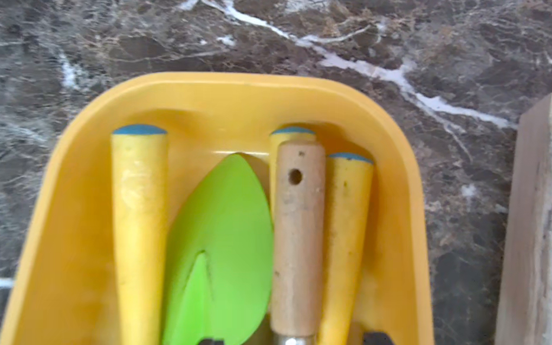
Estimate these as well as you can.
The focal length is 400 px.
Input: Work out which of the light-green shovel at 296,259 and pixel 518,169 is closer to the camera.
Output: The light-green shovel at 296,259.
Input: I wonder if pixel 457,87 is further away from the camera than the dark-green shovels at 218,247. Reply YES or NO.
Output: YES.
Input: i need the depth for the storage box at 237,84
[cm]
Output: 18.5 cm.
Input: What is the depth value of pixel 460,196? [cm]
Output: 23.4 cm.
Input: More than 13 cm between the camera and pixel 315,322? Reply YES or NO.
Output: YES.
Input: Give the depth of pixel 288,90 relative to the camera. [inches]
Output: 7.3 in.
